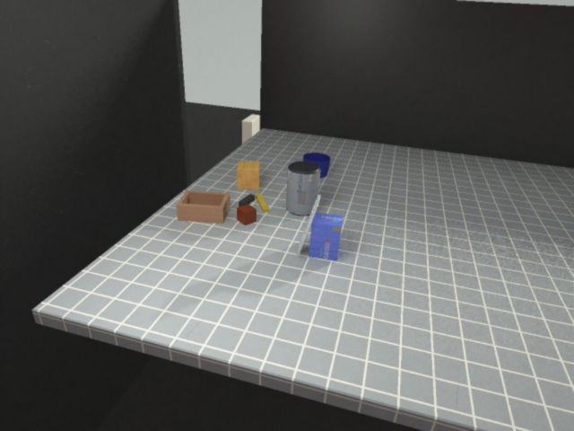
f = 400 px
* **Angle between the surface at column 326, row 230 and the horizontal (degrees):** 90°
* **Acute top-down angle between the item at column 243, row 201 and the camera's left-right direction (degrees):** 64°
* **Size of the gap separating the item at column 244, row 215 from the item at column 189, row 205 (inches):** 1.0 inches
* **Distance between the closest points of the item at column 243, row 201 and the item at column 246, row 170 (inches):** 2.2 inches
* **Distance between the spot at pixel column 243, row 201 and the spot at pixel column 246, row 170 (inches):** 4.3 inches
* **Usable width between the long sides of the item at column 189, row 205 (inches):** 2.3 inches
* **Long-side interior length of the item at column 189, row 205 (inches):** 3.3 inches
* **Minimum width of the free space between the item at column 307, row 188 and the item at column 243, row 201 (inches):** 3.3 inches
